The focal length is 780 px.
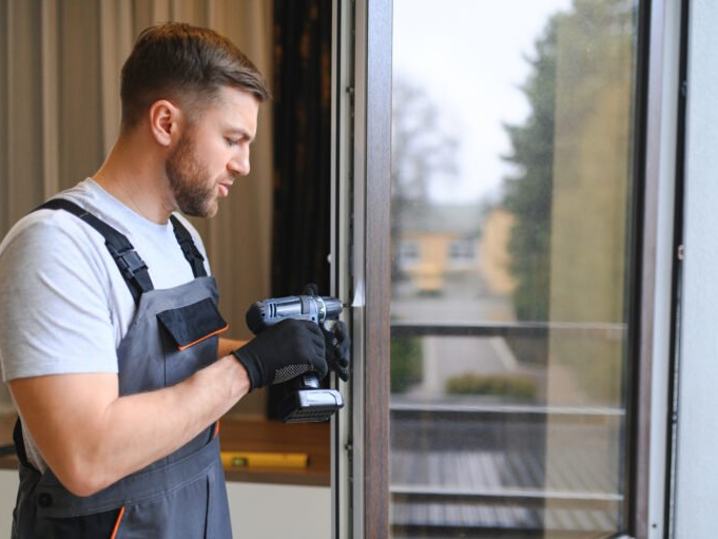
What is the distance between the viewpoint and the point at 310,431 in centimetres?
272

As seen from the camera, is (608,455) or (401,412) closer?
(401,412)

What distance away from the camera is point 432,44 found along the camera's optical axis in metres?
1.32

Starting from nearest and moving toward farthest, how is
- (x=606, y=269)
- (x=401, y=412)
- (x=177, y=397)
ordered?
(x=177, y=397) < (x=401, y=412) < (x=606, y=269)

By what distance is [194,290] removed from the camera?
119 centimetres

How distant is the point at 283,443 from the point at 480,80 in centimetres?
149

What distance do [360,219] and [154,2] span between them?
1882 millimetres

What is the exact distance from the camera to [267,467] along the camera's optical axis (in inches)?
89.8

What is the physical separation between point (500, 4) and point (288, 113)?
141 cm

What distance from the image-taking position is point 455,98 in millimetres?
1403

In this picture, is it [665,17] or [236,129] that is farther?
[665,17]

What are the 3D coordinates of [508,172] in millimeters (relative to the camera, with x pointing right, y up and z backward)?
(287, 186, -1499)

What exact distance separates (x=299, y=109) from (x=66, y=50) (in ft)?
2.86

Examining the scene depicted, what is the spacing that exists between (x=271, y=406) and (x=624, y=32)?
181 centimetres

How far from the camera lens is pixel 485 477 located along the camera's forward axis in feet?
4.95

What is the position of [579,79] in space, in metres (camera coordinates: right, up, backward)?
(0.43, 0.37, -1.54)

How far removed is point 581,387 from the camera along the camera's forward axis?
1.60m

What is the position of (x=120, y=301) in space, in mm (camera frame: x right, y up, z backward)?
(-318, -42, -1035)

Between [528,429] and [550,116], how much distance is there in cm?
62

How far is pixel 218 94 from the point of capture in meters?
1.12

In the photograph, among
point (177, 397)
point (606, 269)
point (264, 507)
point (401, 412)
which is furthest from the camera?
point (264, 507)

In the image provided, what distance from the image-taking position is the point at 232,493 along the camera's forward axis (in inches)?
87.8

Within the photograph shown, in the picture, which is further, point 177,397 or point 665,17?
point 665,17
